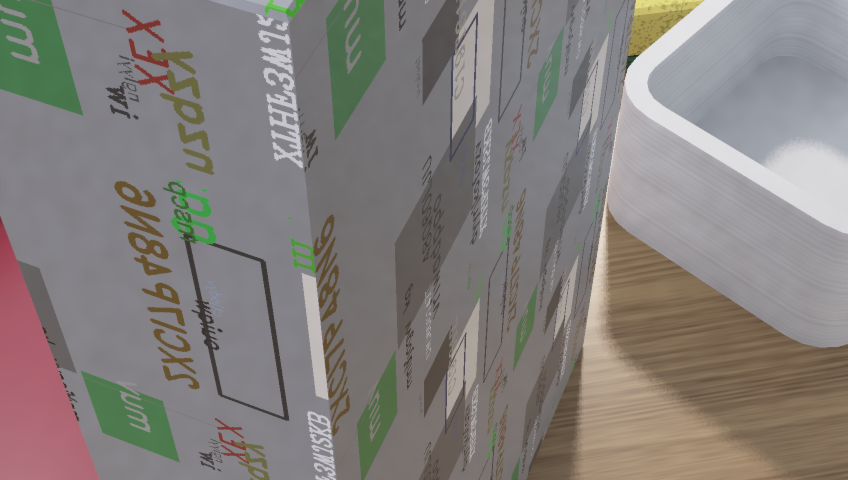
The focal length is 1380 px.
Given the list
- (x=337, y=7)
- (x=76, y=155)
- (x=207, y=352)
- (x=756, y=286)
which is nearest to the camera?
(x=337, y=7)

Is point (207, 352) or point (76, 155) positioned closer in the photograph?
point (76, 155)

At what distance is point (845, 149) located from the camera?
0.55 meters

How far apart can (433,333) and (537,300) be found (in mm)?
110

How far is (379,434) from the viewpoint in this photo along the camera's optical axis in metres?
0.25

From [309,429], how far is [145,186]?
0.05m

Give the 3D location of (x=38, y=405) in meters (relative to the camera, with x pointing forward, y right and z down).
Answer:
(0.480, -0.134, 0.057)

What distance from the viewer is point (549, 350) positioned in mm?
421

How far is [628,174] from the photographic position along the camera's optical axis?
1.677 ft

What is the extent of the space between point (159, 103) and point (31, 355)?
1.131ft

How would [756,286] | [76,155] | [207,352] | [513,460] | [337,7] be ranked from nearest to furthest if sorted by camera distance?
[337,7]
[76,155]
[207,352]
[513,460]
[756,286]

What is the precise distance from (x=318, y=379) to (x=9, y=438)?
297 mm

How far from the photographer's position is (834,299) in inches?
18.74

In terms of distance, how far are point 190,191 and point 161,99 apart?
0.02 meters

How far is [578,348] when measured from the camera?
19.24 inches

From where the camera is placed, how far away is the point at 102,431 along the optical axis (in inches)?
9.94

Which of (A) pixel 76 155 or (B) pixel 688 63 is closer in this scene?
(A) pixel 76 155

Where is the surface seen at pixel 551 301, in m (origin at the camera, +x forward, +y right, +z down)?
(0.394, 0.036, 0.018)

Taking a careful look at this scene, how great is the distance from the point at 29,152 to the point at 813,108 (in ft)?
1.43

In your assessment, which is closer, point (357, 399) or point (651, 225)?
point (357, 399)

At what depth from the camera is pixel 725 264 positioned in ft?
1.64

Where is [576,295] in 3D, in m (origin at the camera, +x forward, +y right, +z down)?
(0.441, 0.049, 0.018)

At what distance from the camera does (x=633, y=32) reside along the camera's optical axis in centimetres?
57.1
